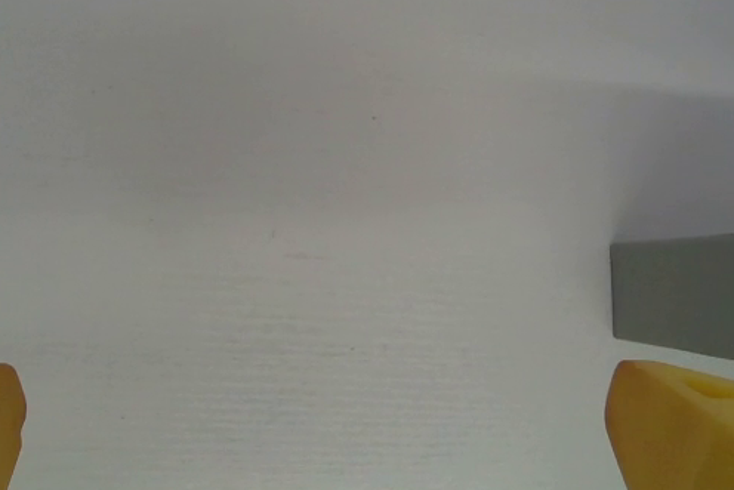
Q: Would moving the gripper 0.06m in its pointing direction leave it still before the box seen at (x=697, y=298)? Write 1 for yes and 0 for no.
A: 1
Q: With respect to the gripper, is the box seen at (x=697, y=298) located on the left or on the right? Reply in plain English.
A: For alignment with the box seen at (x=697, y=298), the direction of travel is right.
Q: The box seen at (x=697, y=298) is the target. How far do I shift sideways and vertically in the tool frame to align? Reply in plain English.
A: To center the box seen at (x=697, y=298) on the tool axis, the gripper moves 0.141m to the right and 0.056m down.
